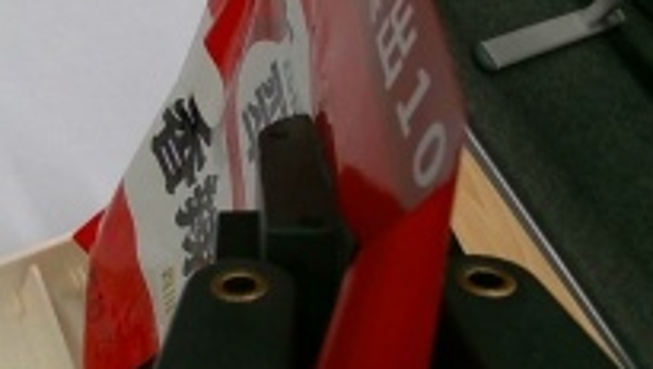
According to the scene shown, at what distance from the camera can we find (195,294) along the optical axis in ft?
0.23

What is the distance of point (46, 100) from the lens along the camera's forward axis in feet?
1.12

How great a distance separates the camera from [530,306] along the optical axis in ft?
0.24

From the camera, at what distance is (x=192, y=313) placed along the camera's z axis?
68mm

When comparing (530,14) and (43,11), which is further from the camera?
(530,14)

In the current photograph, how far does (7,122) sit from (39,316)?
3.96 inches

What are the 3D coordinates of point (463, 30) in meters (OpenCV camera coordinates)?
(0.299, -0.343, 1.540)

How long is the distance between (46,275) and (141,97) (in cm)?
12.3

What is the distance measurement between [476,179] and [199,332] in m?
0.42

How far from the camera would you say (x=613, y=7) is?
1.62 metres

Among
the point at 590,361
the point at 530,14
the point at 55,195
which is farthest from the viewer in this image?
the point at 530,14

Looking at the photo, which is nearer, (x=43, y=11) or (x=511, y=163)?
(x=43, y=11)

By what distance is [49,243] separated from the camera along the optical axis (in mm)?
263

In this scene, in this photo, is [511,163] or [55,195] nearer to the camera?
[55,195]

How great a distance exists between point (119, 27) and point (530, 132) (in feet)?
4.07

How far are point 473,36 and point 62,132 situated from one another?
1325mm

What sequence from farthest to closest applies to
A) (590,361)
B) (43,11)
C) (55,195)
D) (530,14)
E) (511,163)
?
(530,14) → (511,163) → (43,11) → (55,195) → (590,361)

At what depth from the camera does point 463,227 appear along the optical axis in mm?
442

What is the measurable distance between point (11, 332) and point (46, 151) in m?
0.09

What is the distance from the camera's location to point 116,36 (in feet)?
1.23

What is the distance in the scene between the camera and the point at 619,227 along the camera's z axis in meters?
1.49

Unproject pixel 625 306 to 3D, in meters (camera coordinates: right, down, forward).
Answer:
(0.572, 0.232, 1.414)

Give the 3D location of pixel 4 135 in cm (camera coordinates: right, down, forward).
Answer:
(-15.8, -2.4, 32.6)
